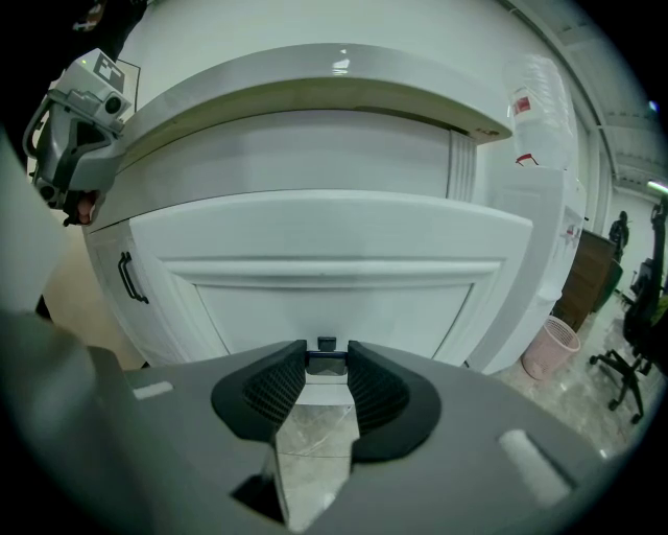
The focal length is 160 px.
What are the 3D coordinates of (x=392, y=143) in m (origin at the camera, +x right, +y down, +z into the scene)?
(0.074, -0.142, 0.150)

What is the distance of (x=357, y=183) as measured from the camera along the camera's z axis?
17.1 cm

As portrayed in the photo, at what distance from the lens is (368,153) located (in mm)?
156

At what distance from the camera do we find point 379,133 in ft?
0.476

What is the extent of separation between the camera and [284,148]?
0.152 meters

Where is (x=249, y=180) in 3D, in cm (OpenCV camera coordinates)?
(-9.6, -10.3, 16.5)

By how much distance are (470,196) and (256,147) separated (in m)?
0.286

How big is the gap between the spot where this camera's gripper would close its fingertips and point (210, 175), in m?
0.229

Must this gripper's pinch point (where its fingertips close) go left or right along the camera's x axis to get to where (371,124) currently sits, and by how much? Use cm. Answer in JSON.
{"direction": "right", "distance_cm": 5.4}

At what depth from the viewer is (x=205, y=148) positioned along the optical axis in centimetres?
14.2

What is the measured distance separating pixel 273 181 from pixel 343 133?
0.097 meters

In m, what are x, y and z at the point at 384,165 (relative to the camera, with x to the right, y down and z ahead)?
(0.065, -0.117, 0.162)

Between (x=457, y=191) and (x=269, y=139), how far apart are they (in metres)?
0.245

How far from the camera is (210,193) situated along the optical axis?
168 millimetres

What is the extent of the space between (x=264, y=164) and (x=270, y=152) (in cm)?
1.6

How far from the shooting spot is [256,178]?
0.540ft

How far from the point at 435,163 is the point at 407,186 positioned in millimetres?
52

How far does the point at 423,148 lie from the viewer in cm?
15.0

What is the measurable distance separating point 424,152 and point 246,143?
0.213 metres

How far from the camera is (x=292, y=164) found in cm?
16.0
